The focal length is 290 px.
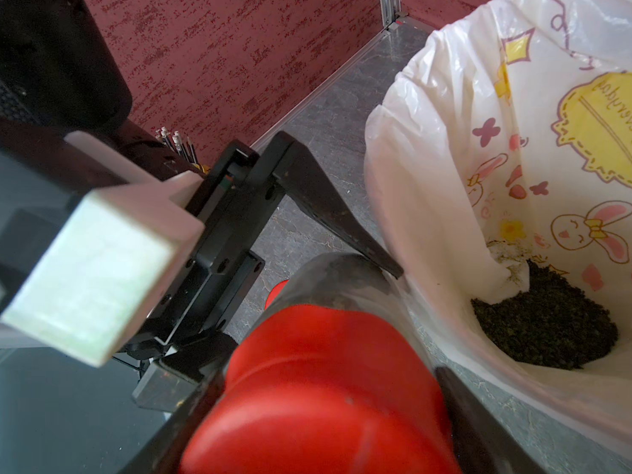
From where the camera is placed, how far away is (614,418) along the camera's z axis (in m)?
0.118

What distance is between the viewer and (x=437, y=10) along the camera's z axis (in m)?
0.598

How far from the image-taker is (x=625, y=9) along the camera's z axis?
164 millimetres

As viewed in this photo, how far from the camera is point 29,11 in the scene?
96mm

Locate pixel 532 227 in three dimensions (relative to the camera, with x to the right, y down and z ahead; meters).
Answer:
(0.238, -0.010, 0.305)

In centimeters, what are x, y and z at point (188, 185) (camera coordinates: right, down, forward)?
(-5.2, -2.0, 11.8)

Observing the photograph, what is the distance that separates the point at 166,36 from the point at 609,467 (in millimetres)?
811

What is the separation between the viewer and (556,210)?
27.4cm

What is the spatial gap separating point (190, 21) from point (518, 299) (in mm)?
635

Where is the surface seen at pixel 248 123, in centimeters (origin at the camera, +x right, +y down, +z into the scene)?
(-15.9, -25.4, 68.0)

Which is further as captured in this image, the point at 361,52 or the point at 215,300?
the point at 361,52

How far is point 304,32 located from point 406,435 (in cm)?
72.3

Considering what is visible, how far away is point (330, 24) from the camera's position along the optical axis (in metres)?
0.636

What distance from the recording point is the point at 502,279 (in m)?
0.301

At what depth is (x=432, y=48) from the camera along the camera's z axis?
7.82 inches

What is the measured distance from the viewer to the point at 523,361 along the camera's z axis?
0.296 meters

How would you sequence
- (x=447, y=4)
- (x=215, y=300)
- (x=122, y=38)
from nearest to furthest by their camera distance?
(x=215, y=300), (x=122, y=38), (x=447, y=4)

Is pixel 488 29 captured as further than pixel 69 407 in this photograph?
No

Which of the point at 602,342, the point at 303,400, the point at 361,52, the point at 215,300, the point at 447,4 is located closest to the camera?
the point at 303,400

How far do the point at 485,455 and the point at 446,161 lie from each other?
167 millimetres

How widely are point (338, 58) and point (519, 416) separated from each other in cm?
74.3

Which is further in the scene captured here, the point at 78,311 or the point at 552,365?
the point at 552,365

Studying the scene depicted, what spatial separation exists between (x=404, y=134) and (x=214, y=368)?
0.174 metres
